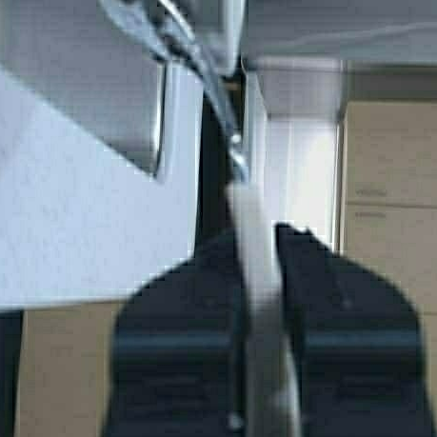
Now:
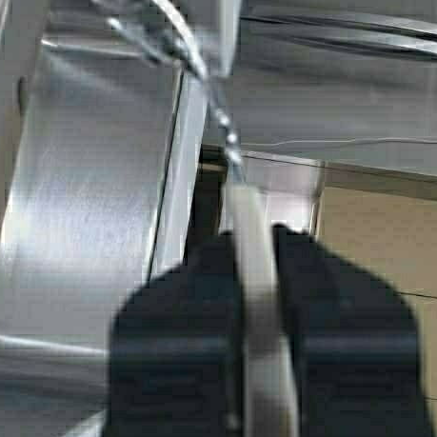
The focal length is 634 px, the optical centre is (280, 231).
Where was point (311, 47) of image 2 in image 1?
out of view
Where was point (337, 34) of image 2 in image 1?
out of view
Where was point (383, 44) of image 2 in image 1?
out of view
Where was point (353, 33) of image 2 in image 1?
out of view
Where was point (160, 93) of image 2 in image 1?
out of view
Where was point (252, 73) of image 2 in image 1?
out of view
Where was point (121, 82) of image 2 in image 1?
out of view
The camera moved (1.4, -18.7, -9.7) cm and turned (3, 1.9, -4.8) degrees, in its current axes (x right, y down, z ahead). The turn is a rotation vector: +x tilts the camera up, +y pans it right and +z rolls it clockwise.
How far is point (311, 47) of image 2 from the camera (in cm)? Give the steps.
Same point in image 1: out of view, so can't triangulate
Estimated depth ≈ 185.5 cm
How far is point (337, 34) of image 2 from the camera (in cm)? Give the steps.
Same point in image 1: out of view, so can't triangulate
Estimated depth ≈ 181.8 cm
